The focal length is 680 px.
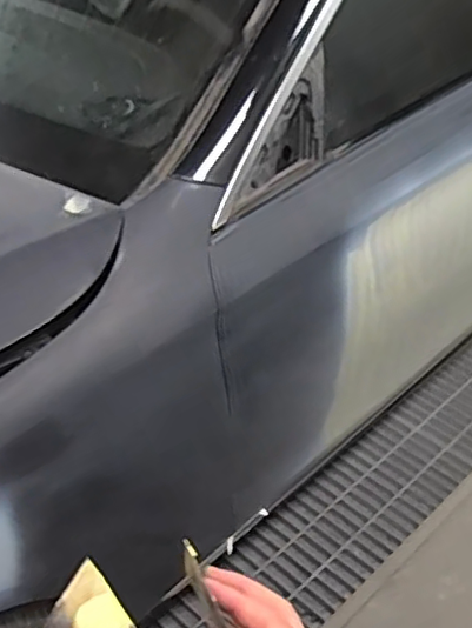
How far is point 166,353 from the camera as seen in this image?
0.99 metres

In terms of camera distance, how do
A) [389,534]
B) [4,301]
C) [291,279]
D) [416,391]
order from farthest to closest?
1. [416,391]
2. [389,534]
3. [291,279]
4. [4,301]

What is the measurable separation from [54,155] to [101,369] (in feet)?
1.21

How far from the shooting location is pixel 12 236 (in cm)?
94.5

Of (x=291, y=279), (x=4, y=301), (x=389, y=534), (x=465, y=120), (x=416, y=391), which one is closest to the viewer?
(x=4, y=301)

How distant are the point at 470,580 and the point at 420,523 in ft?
0.65

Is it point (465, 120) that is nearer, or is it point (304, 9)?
point (304, 9)

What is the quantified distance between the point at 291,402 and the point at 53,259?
47.6 cm

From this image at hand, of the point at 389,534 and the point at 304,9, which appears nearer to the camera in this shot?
the point at 304,9

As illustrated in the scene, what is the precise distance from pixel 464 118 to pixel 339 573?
1.03 m

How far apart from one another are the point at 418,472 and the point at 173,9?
4.114 ft

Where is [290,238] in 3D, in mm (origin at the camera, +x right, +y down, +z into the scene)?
(89, -111, 1138)

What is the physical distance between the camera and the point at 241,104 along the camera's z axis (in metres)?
1.11

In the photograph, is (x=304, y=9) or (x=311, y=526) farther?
(x=311, y=526)

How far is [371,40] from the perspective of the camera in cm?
129.1

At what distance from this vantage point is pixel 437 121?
1342mm

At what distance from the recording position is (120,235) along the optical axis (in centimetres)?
99.5

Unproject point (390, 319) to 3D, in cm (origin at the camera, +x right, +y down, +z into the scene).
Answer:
(30.2, 1.8, 133.9)

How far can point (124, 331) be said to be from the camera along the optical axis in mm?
966

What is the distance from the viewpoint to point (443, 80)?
4.616 feet

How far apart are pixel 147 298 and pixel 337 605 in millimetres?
947

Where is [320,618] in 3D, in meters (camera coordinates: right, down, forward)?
(0.201, 0.719, 1.492)

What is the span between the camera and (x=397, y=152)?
4.159 ft
